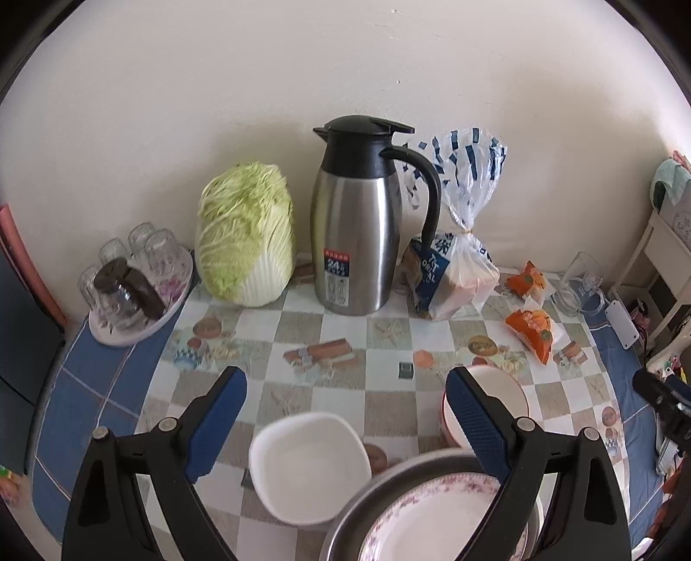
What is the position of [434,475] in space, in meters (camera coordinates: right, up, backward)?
(0.086, -0.171, -0.200)

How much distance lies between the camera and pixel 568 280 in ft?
1.32

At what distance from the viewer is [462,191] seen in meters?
0.28

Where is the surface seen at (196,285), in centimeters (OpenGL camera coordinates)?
(-28.0, 2.2, -44.7)

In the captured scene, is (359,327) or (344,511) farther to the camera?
(359,327)

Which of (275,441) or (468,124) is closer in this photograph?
(275,441)

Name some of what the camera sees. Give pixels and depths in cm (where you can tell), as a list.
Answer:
- bread bag [458,268]: 33.0 cm
- cabbage [246,233]: 29.2 cm
- steel thermos jug [359,225]: 31.1 cm
- floral plate [432,531]
- white squarish bowl [309,468]: 25.2 cm
- red-rimmed bowl [501,384]: 27.2 cm

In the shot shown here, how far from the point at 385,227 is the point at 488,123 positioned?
25.4 cm

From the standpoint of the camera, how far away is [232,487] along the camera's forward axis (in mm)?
229

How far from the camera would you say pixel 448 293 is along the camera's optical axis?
0.34 meters

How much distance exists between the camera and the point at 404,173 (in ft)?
1.02

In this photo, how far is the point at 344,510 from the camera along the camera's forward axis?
176 mm

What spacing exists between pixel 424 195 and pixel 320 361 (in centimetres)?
26.2

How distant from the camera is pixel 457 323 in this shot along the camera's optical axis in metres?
0.40

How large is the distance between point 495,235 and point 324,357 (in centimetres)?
39.9

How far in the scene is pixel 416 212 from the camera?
42.8 centimetres

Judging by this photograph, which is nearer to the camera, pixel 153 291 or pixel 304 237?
pixel 153 291

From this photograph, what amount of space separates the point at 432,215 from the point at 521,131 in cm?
25.8
